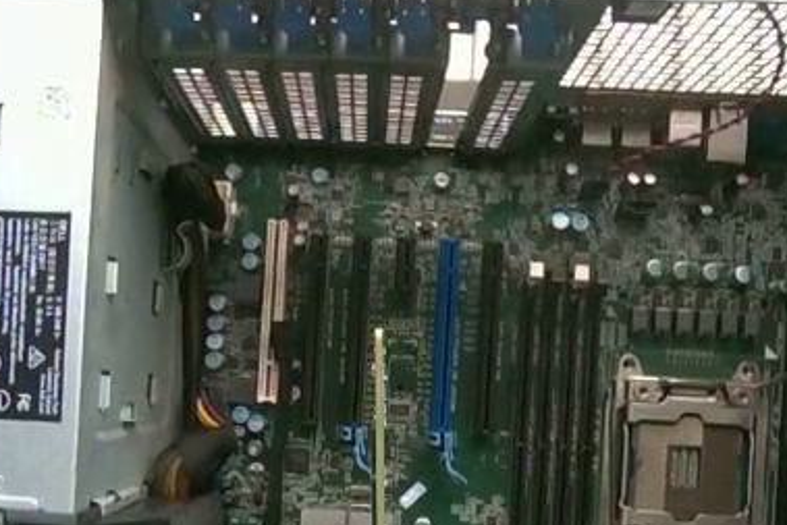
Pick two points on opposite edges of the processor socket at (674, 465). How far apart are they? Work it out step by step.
Actual size ≈ 7.3 cm
Endpoints: (610, 463), (763, 468)
Size in pixels = √((763 - 610)² + (468 - 463)²) = 153 px
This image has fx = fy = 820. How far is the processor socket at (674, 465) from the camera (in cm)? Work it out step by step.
Depth = focal length · actual size / size in pixels = 820 · 7.3 / 153 = 39.1 cm
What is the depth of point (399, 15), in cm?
27.3
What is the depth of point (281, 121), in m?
0.36
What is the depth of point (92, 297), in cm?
25.8
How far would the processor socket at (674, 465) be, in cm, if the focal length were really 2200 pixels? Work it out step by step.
Depth = focal length · actual size / size in pixels = 2200 · 7.3 / 153 = 105.0 cm
